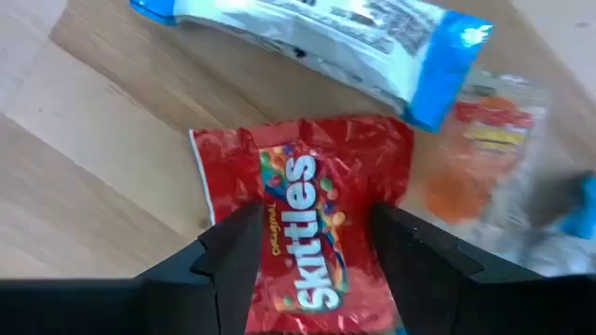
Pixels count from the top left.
Query: gripper-frame offset to the red packet seen at [319, 167]?
Result: About 0.003 m to the left, 0.020 m up and 0.002 m back.
